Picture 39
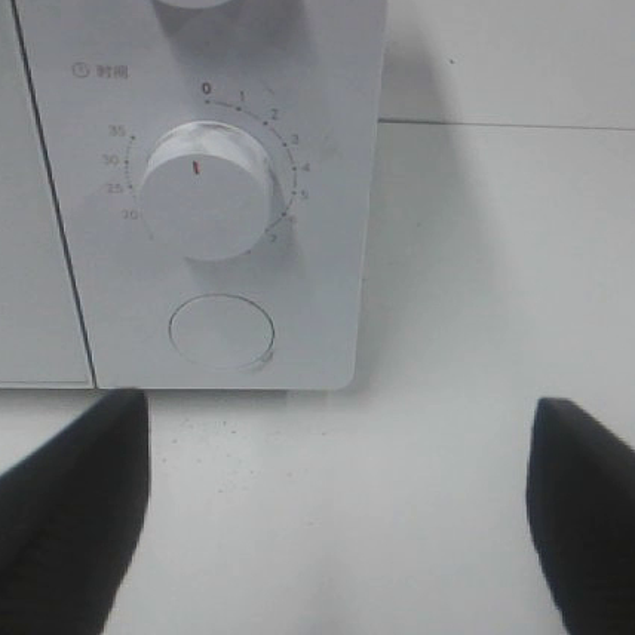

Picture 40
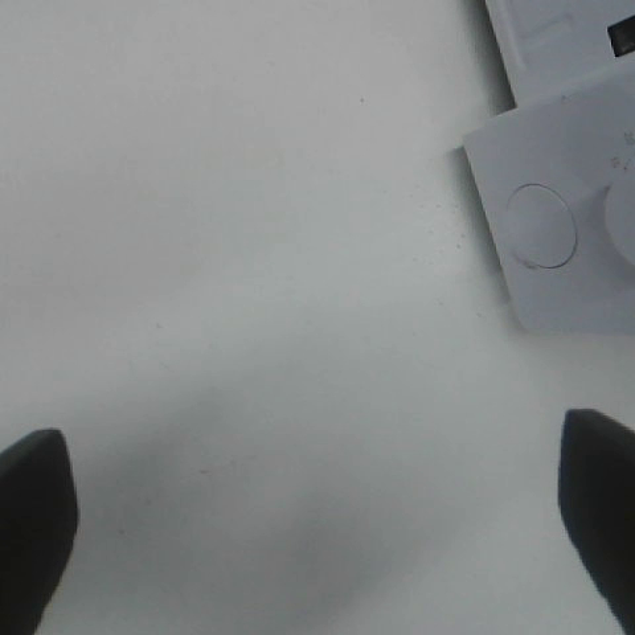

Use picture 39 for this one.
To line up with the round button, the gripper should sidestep left.
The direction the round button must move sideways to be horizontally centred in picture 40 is left.
